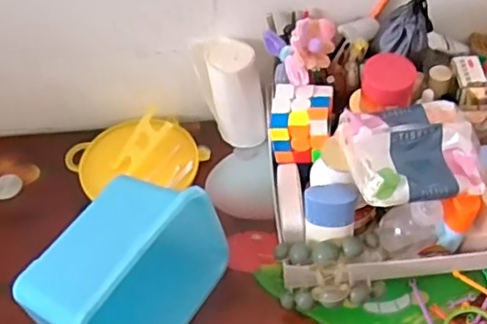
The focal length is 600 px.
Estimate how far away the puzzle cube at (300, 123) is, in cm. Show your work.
Opposite edges: (301, 86), (300, 163)
Real size ≈ 7.6 cm
Size in pixels = √((301 - 300)² + (163 - 86)²) = 77 px
Depth = focal length · real size / size in pixels = 600 · 7.6 / 77 = 59.2 cm
